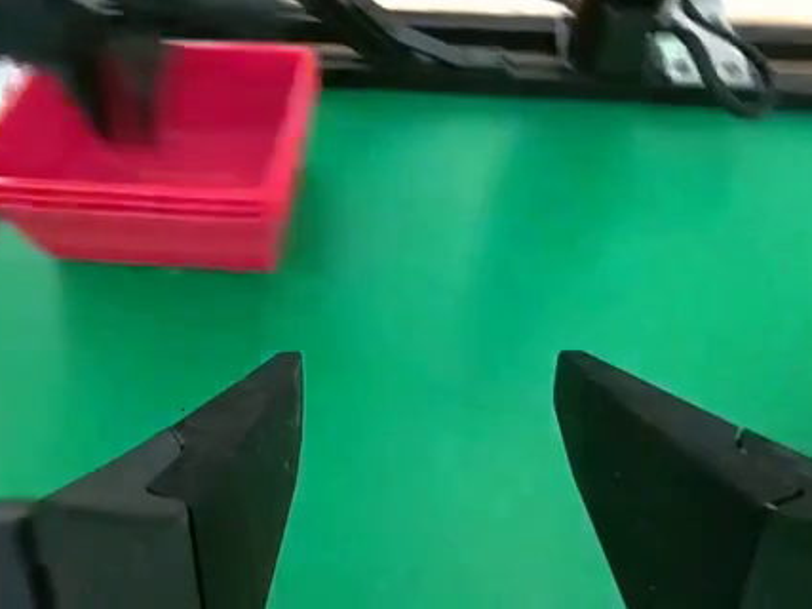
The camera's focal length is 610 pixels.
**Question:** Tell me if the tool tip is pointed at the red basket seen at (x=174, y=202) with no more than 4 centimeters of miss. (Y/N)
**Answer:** N

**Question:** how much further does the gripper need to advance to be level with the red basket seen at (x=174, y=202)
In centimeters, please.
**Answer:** ~18.1 centimeters

